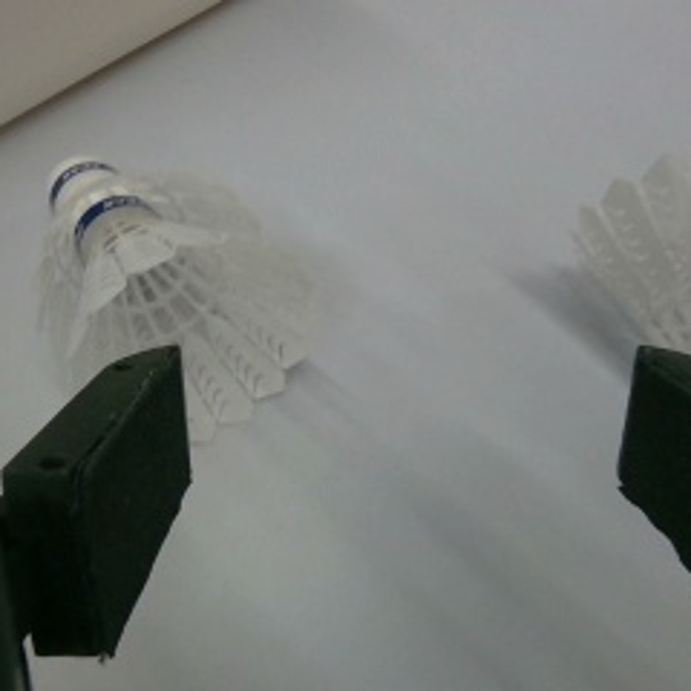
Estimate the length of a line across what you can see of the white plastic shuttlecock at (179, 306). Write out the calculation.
True size: about 9.0 cm
Edge pixels: (42, 280), (310, 331)
Size in pixels = sqrt((310 - 42)^2 + (331 - 280)^2) = 273 px
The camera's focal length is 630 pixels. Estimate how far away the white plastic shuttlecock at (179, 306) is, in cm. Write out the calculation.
Distance from the camera = focal length * true size / size in pixels = 630 * 9.0 / 273 = 20.8 cm
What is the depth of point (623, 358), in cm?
18.3
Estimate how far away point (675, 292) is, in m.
0.16
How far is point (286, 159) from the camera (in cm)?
23.1
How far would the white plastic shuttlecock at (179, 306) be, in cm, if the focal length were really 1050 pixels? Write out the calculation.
Distance from the camera = focal length * true size / size in pixels = 1050 * 9.0 / 273 = 34.6 cm
